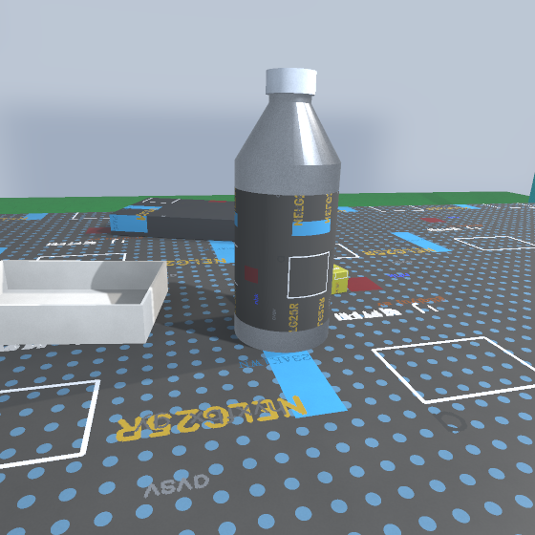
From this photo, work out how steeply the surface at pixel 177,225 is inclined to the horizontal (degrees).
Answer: 90°
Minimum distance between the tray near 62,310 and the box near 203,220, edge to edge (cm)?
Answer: 17.6 centimetres
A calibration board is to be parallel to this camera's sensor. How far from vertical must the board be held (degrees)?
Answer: 18°
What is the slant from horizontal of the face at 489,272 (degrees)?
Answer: 0°
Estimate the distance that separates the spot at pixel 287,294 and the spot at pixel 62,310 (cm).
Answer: 14.3 centimetres
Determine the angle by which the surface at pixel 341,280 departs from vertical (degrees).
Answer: 0°
